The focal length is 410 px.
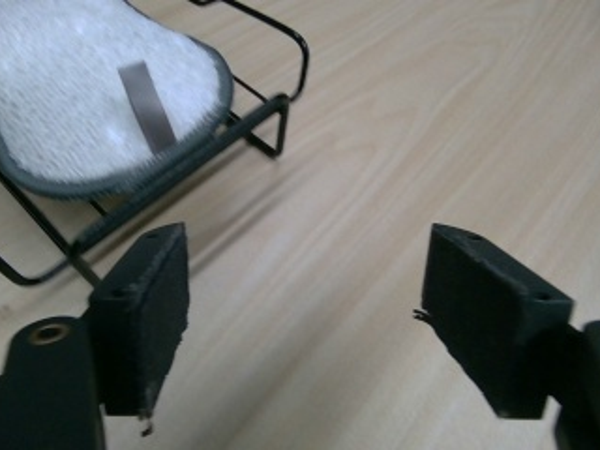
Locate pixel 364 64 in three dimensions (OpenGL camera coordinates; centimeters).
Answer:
(4.1, 10.3, -26.5)

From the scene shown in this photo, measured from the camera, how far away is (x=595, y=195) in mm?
226

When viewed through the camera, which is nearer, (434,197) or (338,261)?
(338,261)

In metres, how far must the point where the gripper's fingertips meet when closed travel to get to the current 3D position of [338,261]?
0.075

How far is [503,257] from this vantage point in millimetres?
85

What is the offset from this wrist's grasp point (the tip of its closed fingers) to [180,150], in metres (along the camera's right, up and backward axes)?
(-0.048, 0.036, -0.040)

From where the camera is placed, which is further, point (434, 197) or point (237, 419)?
point (434, 197)

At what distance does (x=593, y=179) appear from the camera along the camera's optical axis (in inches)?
9.16

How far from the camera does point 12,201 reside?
0.182 m

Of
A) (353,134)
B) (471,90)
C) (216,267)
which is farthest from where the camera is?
(471,90)

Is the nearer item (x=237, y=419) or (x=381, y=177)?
(x=237, y=419)

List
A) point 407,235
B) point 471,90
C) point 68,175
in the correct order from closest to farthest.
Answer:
point 68,175, point 407,235, point 471,90

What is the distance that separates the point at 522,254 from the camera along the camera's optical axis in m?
0.201

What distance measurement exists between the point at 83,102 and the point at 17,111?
2.5cm

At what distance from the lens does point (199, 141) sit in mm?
159

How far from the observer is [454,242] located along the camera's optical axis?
0.092 m

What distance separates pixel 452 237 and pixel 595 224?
0.167 meters

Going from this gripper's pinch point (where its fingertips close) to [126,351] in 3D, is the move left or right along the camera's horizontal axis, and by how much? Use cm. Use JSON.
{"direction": "left", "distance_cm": 3.1}

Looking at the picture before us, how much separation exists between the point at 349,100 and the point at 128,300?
0.678 feet

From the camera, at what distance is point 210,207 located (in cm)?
19.4

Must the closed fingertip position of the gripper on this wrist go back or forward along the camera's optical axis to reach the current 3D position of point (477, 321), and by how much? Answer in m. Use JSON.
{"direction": "back", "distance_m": 0.030}

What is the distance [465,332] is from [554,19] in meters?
0.329

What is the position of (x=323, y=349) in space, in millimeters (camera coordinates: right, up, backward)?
(9, -50, -165)

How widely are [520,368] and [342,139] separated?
0.170 metres

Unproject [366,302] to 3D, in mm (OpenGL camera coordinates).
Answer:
(28, -34, -178)

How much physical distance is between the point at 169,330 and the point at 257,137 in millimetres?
151

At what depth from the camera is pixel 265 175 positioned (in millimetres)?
208
